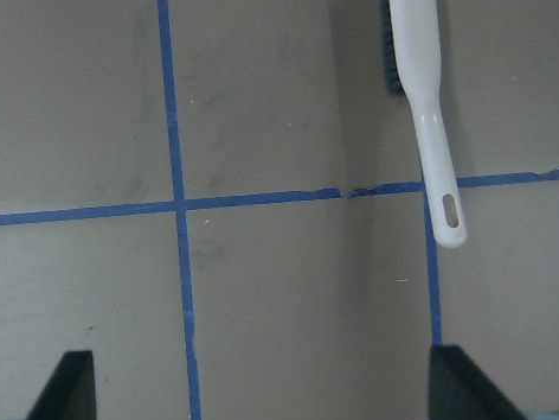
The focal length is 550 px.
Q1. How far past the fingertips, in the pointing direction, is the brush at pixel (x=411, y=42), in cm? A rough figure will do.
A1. 32

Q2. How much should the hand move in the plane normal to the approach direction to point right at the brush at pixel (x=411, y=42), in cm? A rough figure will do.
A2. 15 right, 13 up

